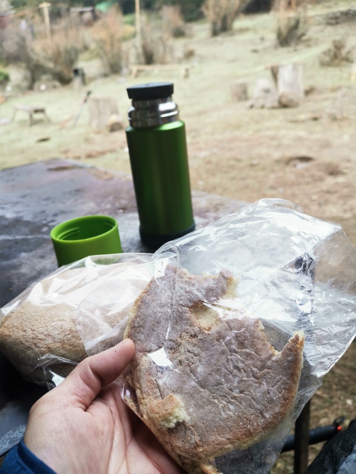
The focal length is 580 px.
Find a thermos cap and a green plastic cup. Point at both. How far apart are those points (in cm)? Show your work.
Thermos cap: at (150, 91), depth ≈ 73.0 cm
Green plastic cup: at (85, 238), depth ≈ 78.4 cm
Difference in the image plane ≈ 20.7 cm
Depth difference = 78.4 - 73.0 = 5.4 cm
Total distance = √(difference in the image plane² + depth difference²) = √(20.7² + 5.4²) = 21.4 cm
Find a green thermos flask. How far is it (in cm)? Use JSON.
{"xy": [158, 163], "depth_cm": 76.1}
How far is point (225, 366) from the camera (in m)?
0.55
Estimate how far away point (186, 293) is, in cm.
59.6
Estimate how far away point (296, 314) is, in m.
0.58
